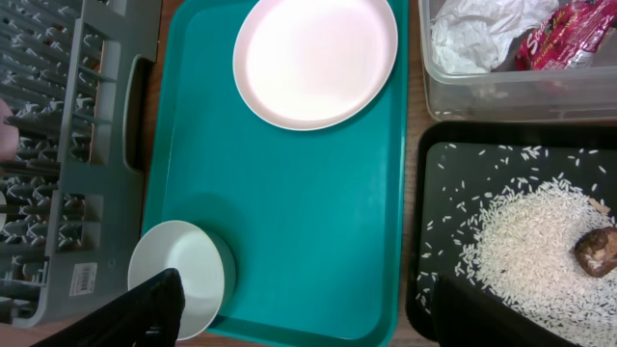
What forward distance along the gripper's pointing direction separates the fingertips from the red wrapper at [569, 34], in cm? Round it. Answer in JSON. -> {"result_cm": 23}
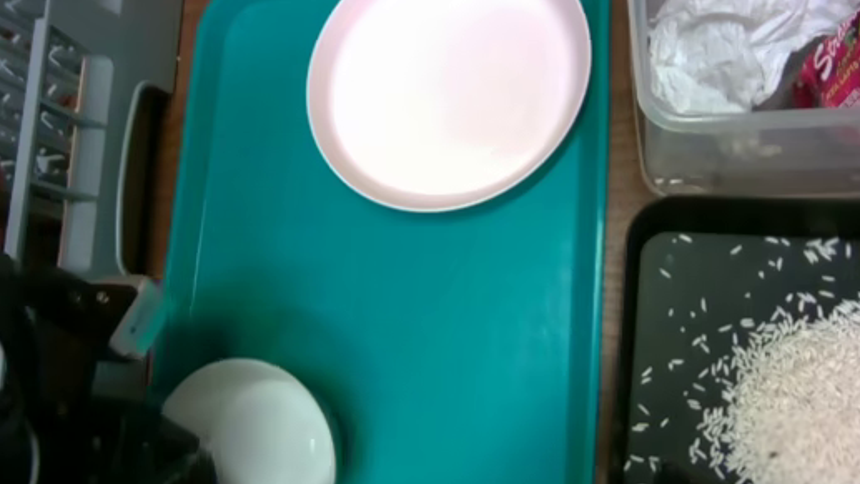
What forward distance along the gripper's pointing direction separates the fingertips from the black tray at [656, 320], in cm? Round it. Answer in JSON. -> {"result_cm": 20}
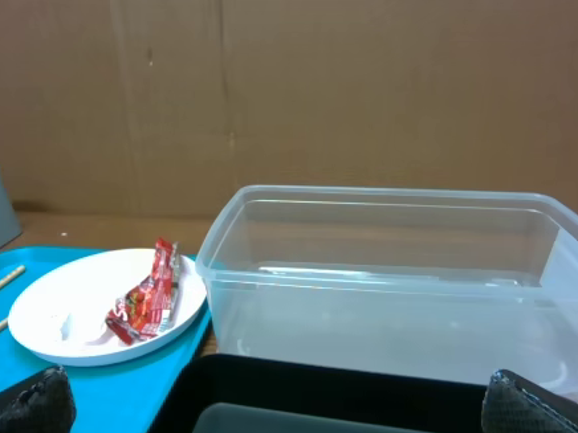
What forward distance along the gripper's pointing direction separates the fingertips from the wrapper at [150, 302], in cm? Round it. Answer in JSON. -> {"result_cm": 27}
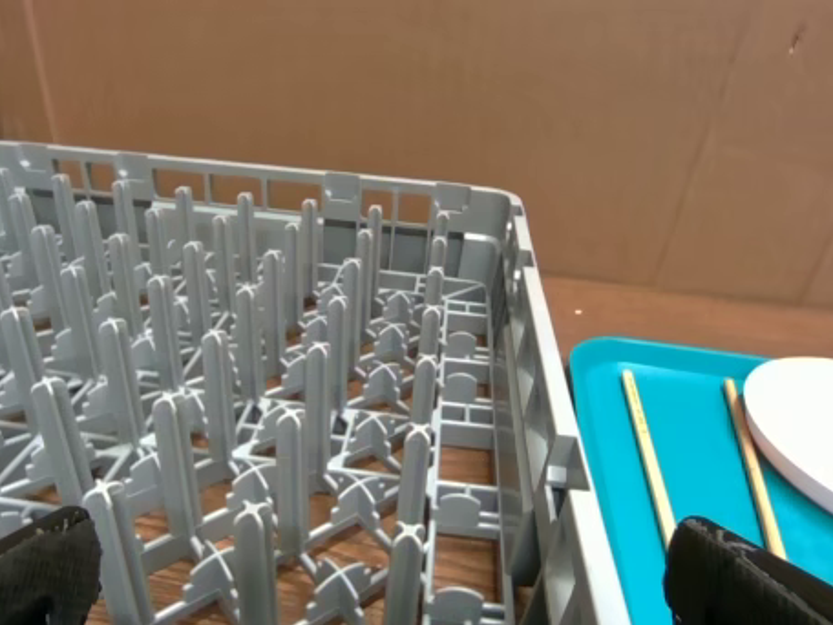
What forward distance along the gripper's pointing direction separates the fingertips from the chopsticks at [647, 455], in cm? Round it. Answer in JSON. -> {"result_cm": 22}
